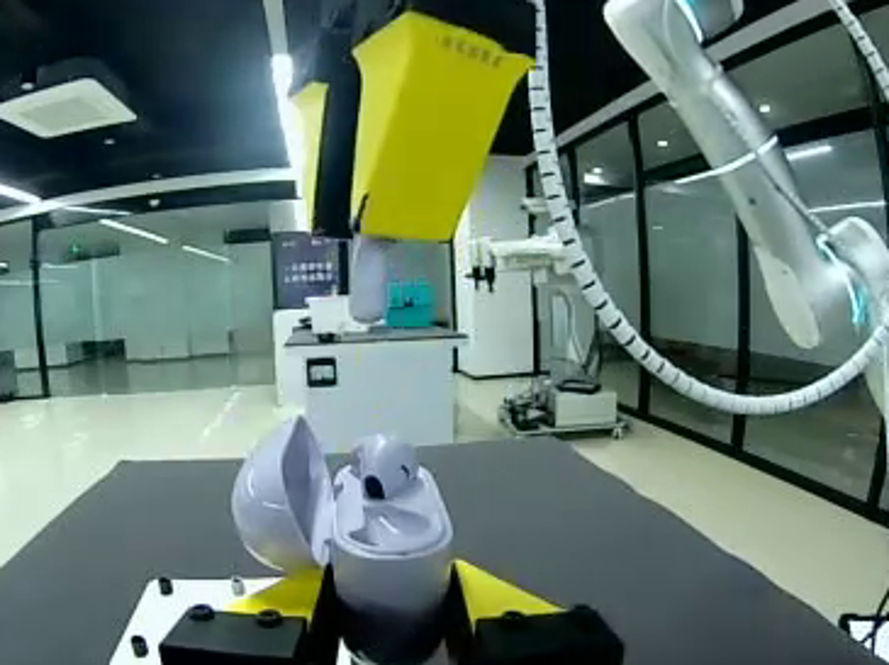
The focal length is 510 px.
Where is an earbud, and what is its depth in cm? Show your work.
Position in the image: (386, 464)
Endpoints: (354, 466), (417, 466)
Size in the image = 417 - 354 = 63 px
True size ≈ 1.4 cm
Depth = focal length · true size / size in the image = 510 · 1.4 / 63 = 11.3 cm
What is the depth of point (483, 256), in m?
2.805
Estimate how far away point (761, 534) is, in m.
1.616
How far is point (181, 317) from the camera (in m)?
4.808
